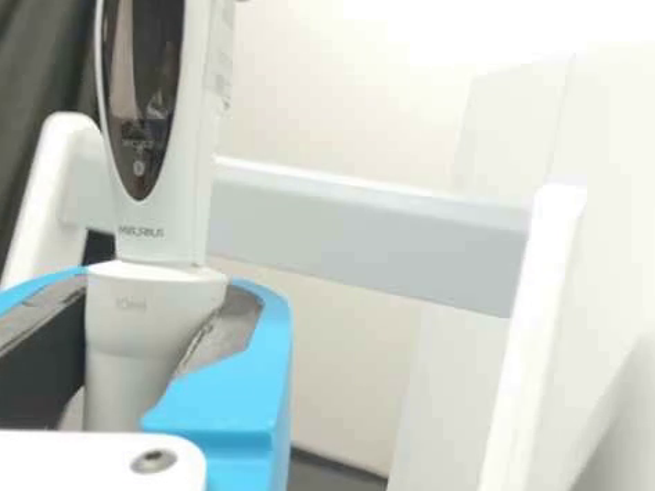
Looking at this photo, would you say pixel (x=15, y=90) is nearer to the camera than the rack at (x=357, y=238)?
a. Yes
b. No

b

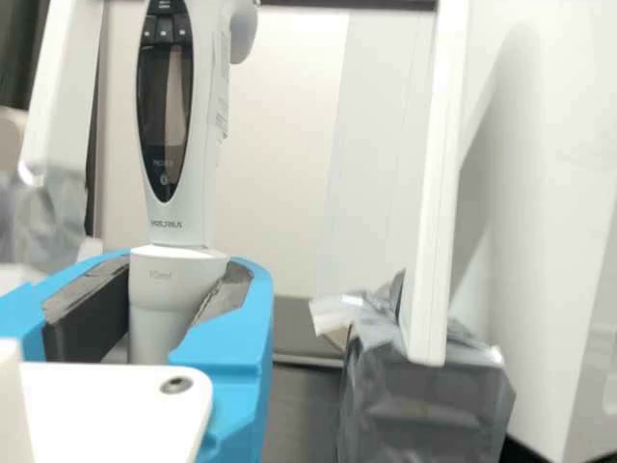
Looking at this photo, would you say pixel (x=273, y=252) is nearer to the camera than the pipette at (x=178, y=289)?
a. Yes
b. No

b

